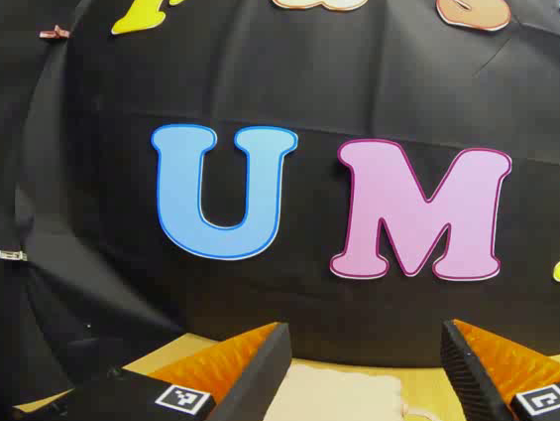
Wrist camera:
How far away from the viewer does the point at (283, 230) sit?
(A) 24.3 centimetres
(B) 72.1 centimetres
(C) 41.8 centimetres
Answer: (B)
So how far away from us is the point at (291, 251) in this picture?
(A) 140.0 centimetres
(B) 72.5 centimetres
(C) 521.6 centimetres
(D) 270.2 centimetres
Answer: (B)
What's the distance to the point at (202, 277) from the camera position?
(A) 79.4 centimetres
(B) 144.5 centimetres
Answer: (A)
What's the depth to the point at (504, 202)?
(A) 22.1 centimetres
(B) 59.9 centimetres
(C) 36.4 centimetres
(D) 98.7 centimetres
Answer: (B)
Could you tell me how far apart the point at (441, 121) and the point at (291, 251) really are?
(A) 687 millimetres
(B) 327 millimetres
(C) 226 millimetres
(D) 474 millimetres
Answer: (D)
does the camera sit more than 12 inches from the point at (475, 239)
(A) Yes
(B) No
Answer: (A)
